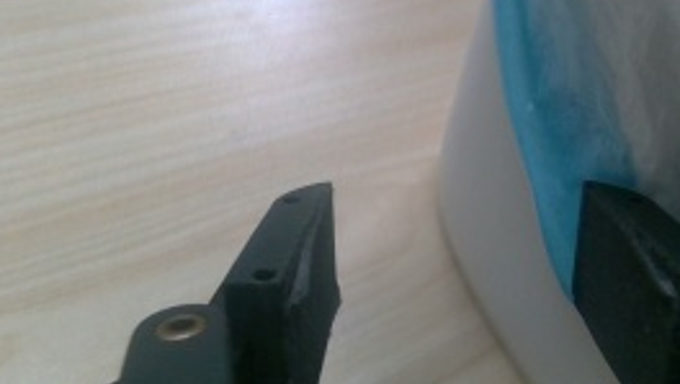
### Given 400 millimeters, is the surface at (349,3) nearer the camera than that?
yes

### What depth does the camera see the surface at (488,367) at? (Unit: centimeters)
16.6

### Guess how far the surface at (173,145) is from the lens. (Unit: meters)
0.207

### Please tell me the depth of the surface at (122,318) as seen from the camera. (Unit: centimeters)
16.8

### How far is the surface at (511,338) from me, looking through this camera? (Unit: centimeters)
16.4

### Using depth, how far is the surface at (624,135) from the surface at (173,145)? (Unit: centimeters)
16.0

